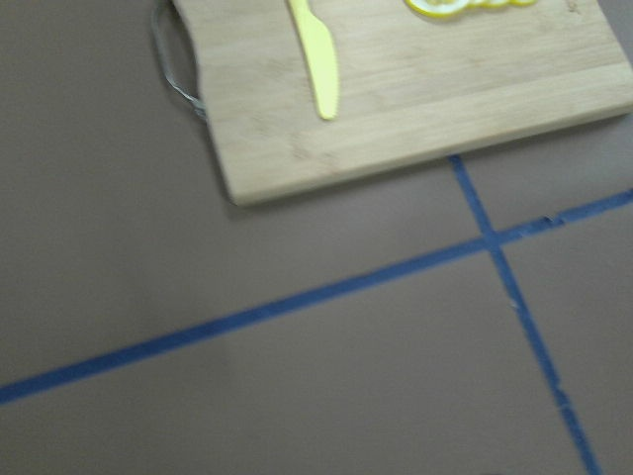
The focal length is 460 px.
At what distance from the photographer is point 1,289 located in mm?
278

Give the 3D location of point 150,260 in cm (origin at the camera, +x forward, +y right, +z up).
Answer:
(29.3, -10.6, -1.3)

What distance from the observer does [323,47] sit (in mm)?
321

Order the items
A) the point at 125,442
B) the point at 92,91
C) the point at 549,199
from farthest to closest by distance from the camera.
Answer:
the point at 549,199
the point at 92,91
the point at 125,442

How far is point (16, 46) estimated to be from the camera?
1.039 feet

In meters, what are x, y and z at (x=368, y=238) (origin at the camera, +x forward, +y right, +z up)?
(0.314, 0.035, 0.001)

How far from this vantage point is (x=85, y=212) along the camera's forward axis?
0.970 feet

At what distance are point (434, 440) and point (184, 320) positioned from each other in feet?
0.569

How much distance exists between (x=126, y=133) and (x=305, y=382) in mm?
204

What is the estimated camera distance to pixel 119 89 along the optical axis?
1.044ft

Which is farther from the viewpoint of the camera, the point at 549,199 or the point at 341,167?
the point at 549,199

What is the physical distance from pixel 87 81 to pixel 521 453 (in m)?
0.379

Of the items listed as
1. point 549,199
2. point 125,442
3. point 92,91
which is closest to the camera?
point 125,442

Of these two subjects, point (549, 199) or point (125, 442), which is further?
point (549, 199)

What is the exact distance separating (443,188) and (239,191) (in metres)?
0.145

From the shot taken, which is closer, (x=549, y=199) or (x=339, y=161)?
(x=339, y=161)

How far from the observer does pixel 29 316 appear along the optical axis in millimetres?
277

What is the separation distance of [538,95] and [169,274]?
290 millimetres

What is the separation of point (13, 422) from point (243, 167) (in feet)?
0.657

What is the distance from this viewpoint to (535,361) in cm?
30.7

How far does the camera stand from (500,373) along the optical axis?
0.303 meters

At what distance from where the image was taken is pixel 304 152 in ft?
0.994

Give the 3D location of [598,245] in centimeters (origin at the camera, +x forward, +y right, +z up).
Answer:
(33.4, 20.5, -0.4)
